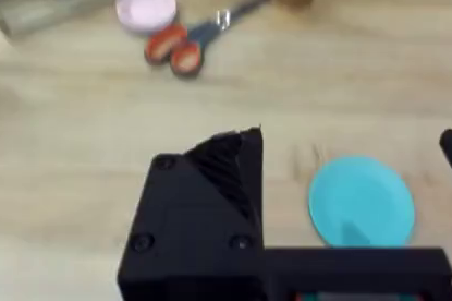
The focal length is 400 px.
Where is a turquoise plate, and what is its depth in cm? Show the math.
Pixel: (363, 202)
Opposite edges: (307, 201), (413, 201)
Apparent span = 413 - 307 = 106 px
Physical span ≈ 11.6 cm
Distance from the camera = focal length × physical span / apparent span = 400 × 11.6 / 106 = 43.8 cm
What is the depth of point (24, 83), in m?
0.479
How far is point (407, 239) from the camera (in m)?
0.418
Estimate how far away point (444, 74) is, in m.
0.537
